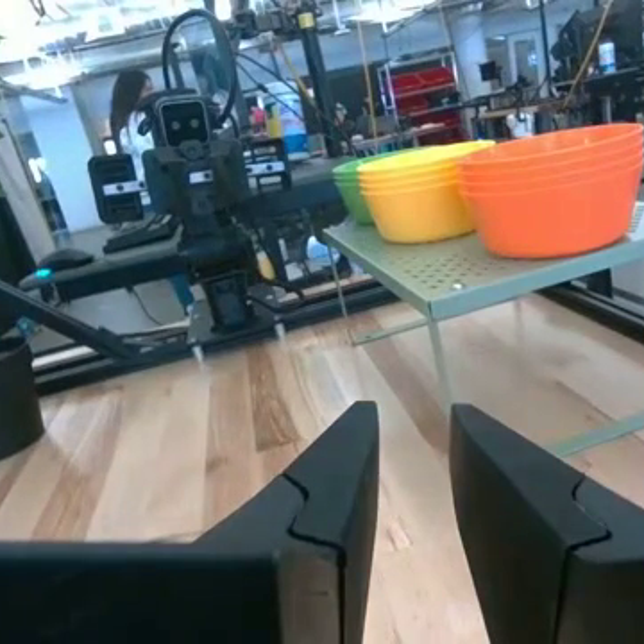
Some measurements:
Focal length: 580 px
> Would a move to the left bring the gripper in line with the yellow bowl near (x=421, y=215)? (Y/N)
N
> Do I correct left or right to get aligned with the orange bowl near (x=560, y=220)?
It's right for the orange bowl near (x=560, y=220).
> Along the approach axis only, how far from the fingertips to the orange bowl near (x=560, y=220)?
About 24.8 centimetres along the axis.
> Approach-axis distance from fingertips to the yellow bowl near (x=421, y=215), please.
About 36.3 centimetres, forward only.
